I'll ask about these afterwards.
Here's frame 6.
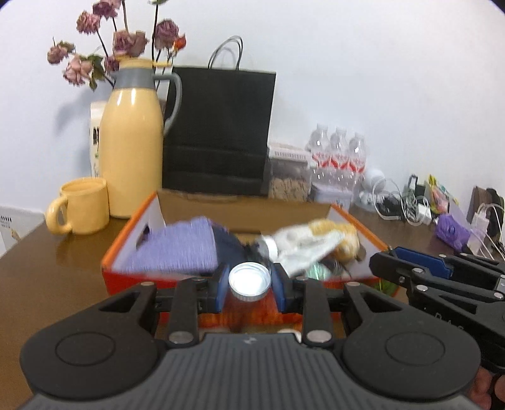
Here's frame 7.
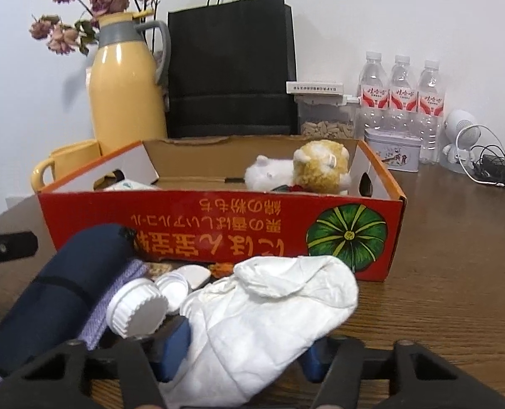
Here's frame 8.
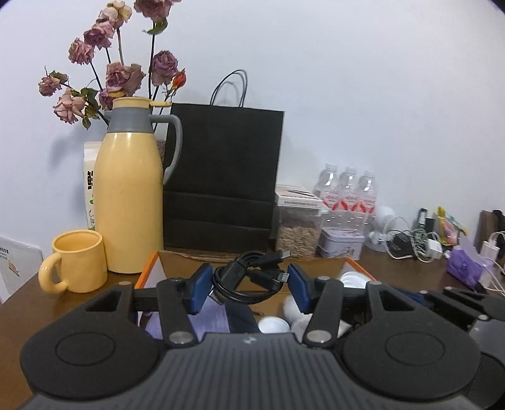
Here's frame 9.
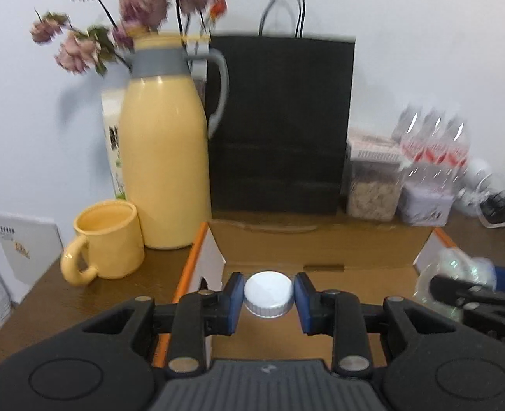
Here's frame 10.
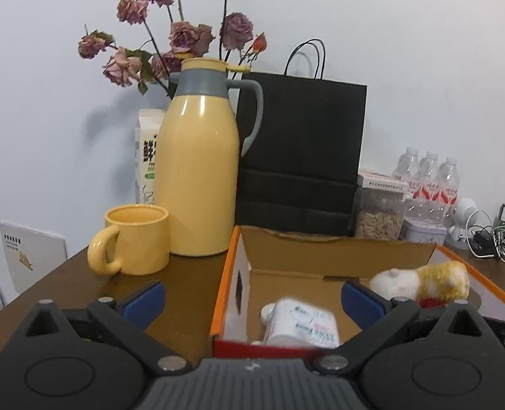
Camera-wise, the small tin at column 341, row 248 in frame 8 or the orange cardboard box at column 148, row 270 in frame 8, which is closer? the orange cardboard box
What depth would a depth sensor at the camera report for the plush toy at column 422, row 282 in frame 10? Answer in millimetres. about 293 millimetres
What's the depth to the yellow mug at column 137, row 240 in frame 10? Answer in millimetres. about 340 millimetres
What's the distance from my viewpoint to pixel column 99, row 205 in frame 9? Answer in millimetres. about 399 millimetres
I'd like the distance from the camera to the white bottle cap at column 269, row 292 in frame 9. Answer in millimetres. about 133 millimetres
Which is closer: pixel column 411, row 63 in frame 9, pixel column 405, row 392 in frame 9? pixel column 405, row 392 in frame 9
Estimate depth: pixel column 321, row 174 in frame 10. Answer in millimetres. about 531 millimetres
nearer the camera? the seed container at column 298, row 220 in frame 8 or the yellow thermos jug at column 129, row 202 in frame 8 the yellow thermos jug
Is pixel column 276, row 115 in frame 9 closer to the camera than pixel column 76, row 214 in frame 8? yes
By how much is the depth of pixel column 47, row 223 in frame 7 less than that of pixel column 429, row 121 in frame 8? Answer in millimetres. 344 millimetres
